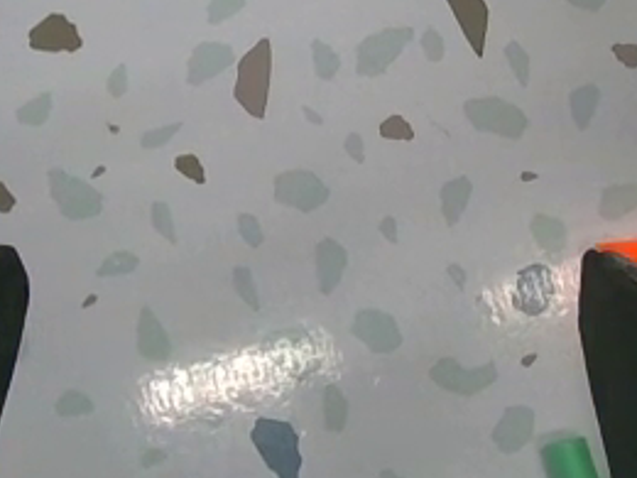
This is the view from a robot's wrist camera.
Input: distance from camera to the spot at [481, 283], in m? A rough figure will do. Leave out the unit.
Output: 0.29
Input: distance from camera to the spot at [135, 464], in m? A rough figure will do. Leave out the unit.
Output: 0.30
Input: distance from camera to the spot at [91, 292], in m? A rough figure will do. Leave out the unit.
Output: 0.31
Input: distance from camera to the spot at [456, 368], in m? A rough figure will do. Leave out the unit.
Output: 0.29
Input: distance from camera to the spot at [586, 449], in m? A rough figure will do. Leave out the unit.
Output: 0.28
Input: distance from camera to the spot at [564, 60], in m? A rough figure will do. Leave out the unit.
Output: 0.30
